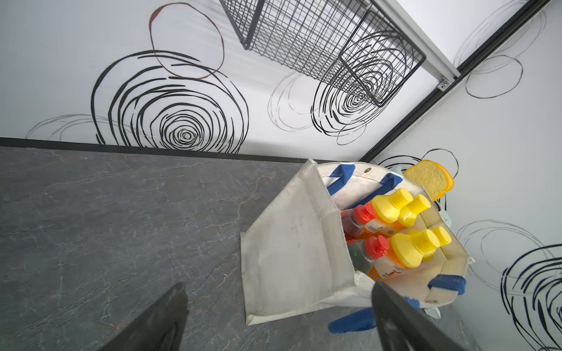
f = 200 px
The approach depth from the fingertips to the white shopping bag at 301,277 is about 10.2 cm.
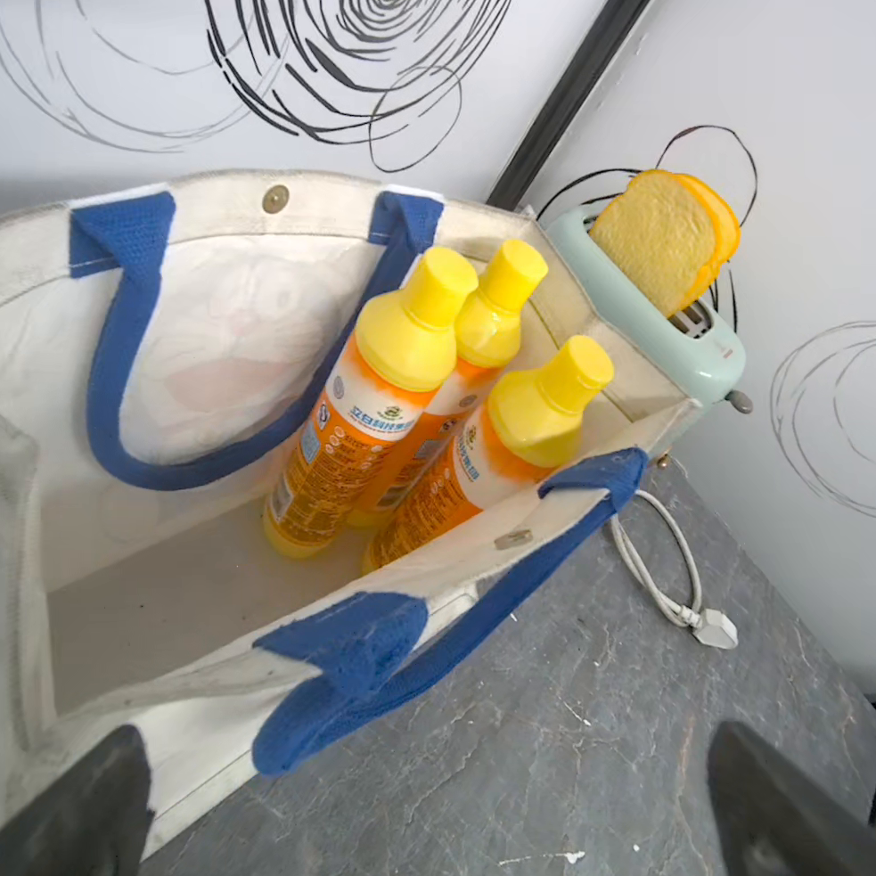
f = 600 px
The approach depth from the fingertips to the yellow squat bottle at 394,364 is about 20.3 cm.
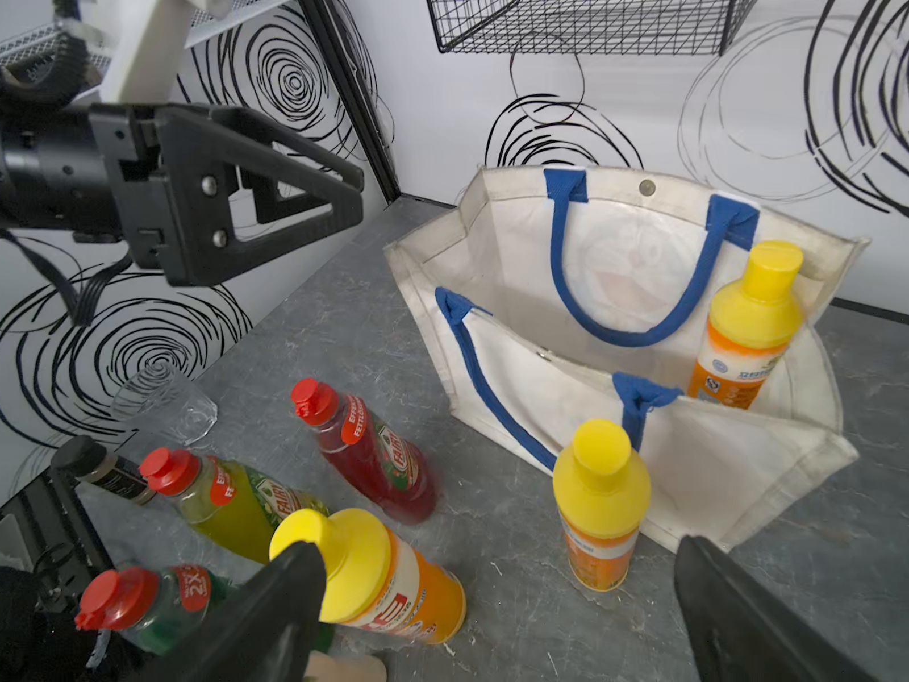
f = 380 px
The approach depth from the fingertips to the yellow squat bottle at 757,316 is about 16.6 cm.
